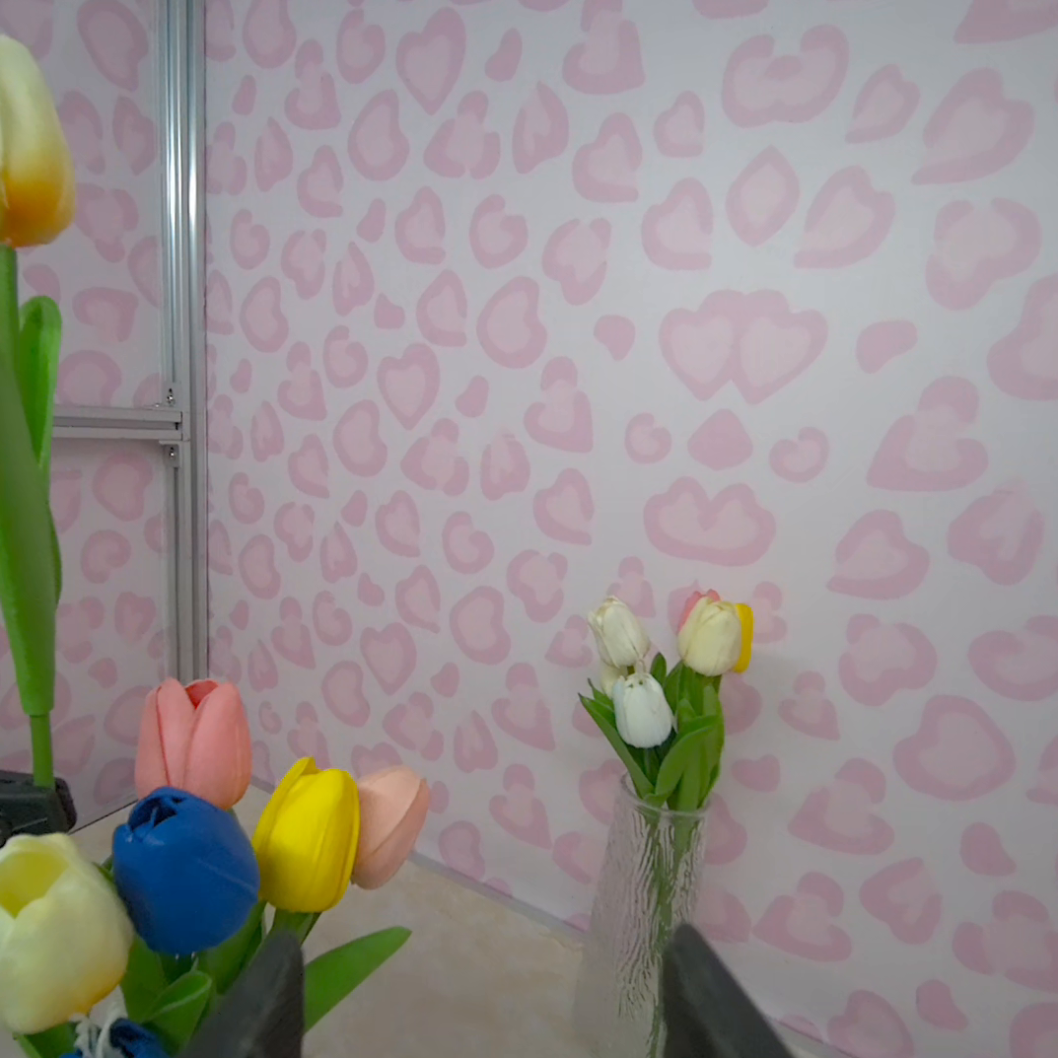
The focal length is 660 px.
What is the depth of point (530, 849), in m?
0.659
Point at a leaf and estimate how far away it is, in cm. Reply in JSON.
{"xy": [337, 971], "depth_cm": 23.1}
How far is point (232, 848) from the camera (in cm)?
17.7
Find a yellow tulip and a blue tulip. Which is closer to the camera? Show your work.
Yellow tulip: at (311, 815), depth ~ 21.6 cm
Blue tulip: at (185, 873), depth ~ 16.5 cm
Depths: 16.5 < 21.6
Answer: blue tulip
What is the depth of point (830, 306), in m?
0.478
